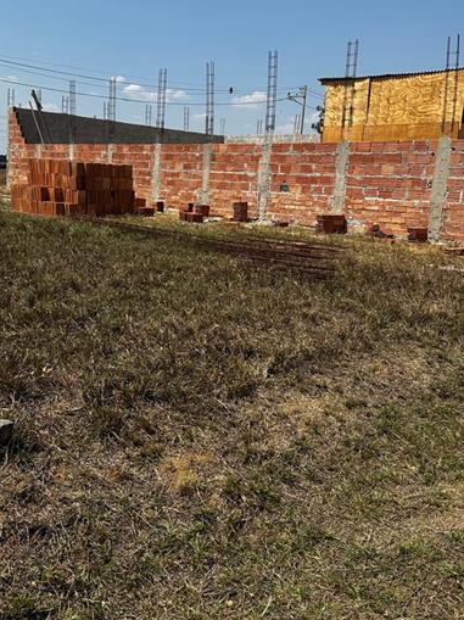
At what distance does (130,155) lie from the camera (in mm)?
16048

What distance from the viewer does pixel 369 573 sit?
6.77ft

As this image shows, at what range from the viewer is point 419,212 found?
10.1 m

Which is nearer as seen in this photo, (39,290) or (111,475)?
(111,475)

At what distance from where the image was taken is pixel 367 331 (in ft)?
14.0

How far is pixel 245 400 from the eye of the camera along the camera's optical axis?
3.16 metres

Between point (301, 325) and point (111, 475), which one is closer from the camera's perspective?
point (111, 475)

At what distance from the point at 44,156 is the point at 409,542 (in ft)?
68.1

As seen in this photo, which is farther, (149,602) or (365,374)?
(365,374)

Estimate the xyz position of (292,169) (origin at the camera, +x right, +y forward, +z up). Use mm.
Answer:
(1302, 11951, 3015)

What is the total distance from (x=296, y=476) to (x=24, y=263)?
422 centimetres

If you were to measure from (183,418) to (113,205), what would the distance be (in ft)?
36.8

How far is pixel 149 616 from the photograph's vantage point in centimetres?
184

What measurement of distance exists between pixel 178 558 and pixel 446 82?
19.7 meters

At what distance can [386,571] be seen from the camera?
2077 mm

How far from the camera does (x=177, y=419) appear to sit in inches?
113

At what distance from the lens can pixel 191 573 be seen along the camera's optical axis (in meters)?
2.03

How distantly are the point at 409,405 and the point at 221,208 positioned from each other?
35.4ft

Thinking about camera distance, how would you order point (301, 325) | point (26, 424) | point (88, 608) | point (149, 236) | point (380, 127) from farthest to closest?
point (380, 127), point (149, 236), point (301, 325), point (26, 424), point (88, 608)

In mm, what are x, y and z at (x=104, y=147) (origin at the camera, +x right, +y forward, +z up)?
(-3948, 17076, 5013)

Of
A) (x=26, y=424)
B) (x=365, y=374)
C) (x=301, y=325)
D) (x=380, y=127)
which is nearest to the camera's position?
(x=26, y=424)

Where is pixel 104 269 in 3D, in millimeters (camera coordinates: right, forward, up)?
(-1324, 5772, 422)

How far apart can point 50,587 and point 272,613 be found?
742 mm
